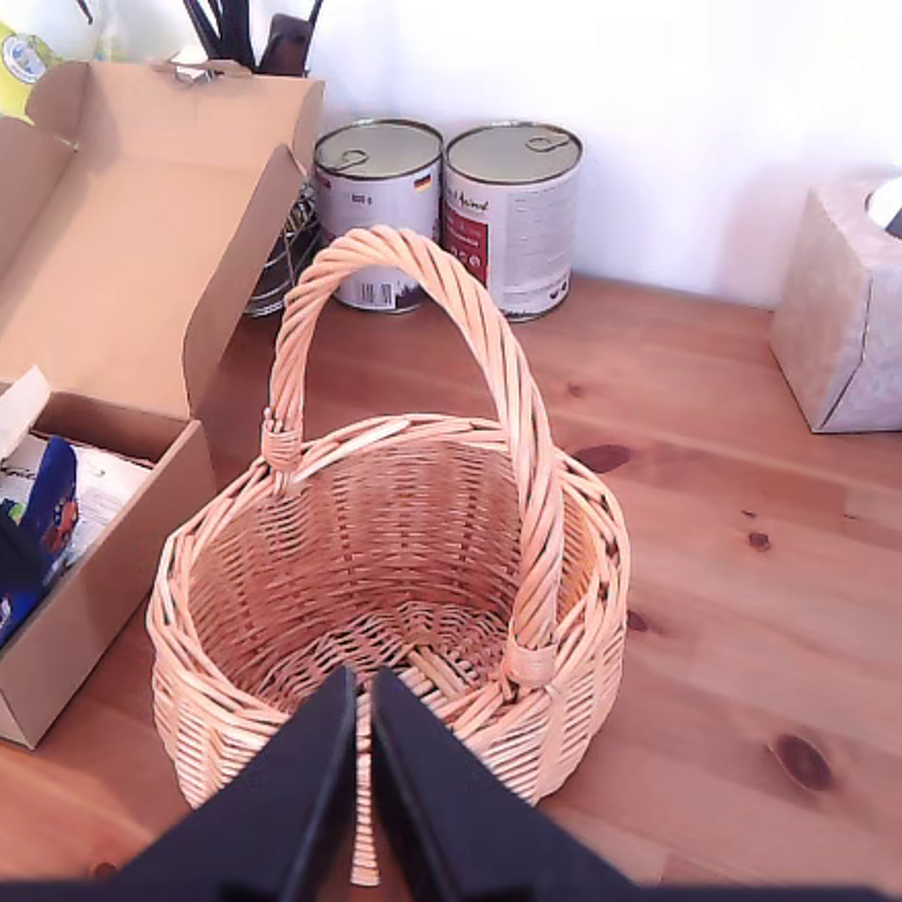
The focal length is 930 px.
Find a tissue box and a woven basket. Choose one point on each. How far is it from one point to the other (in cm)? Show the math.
Tissue box: at (880, 311), depth: about 55.3 cm
Woven basket: at (398, 559), depth: about 51.7 cm
Offset across the image: about 32.0 cm
Depth offset = 55.3 - 51.7 = 3.6 cm
Total distance = sqrt(offset across the image^2 + depth offset^2) = sqrt(32.0^2 + 3.6^2) = 32.2 cm
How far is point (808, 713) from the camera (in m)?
0.468
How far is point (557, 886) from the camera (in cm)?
7.6
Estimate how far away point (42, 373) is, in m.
0.615
